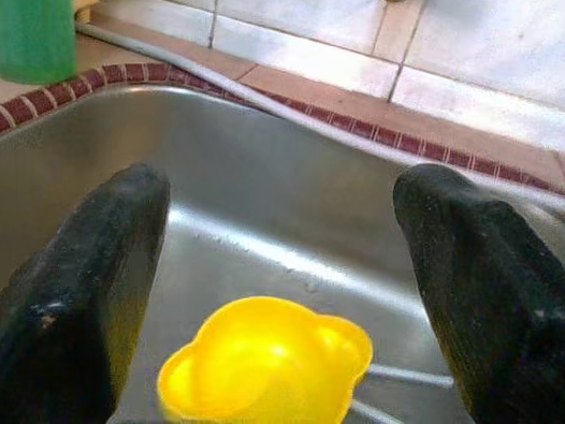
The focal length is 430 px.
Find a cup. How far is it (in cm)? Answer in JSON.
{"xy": [265, 371], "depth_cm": 31.2}
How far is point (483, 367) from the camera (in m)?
0.068
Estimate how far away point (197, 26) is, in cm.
44.7
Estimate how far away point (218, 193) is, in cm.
41.0
